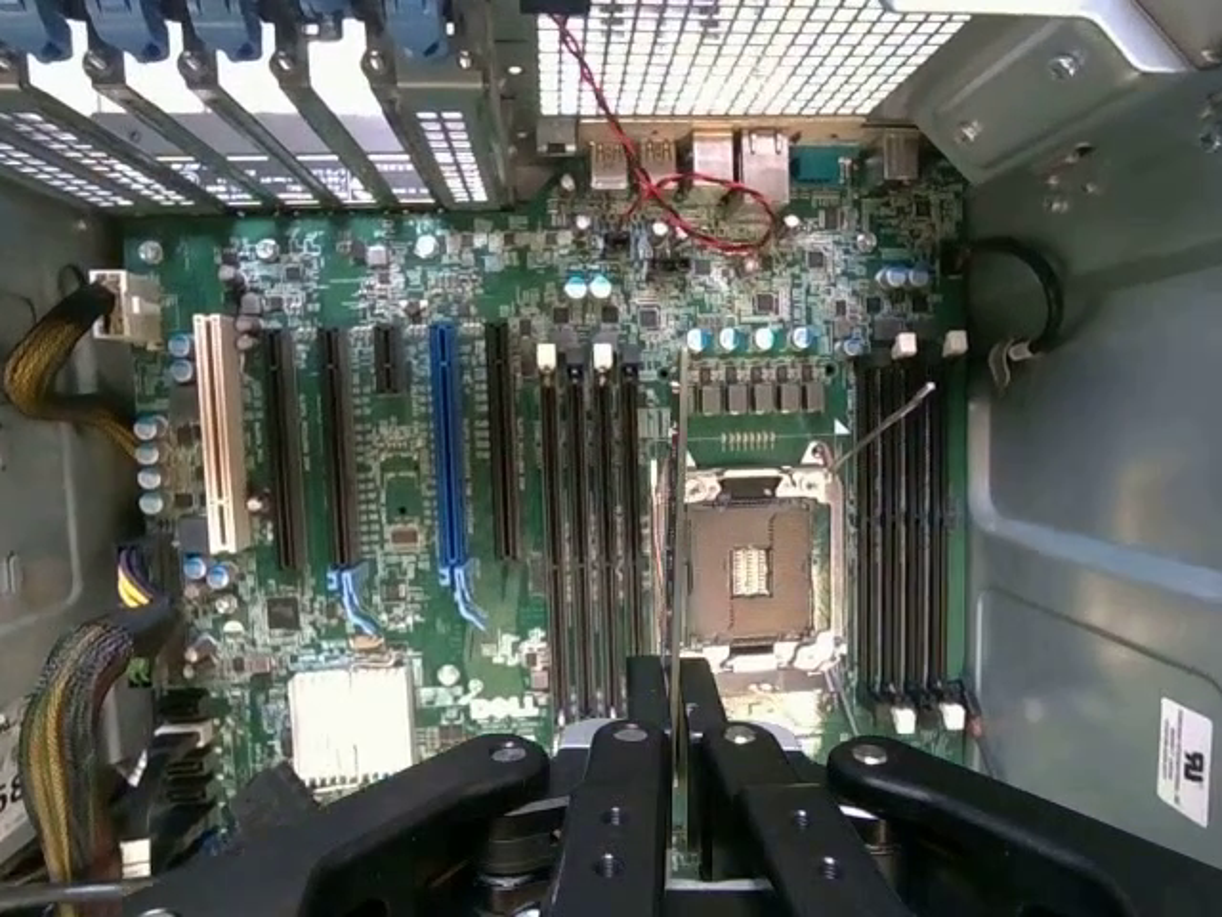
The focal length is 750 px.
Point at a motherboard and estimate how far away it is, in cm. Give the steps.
Location: (468, 459)
Edges: (142, 502), (963, 448)
Size in pixels = √((963 − 142)² + (502 − 448)²) = 823 px
Actual size ≈ 31.9 cm
Depth = focal length × actual size / size in pixels = 750 × 31.9 / 823 = 29.1 cm
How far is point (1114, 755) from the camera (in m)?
0.230
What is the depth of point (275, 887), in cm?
7.3
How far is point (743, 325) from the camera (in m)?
0.296
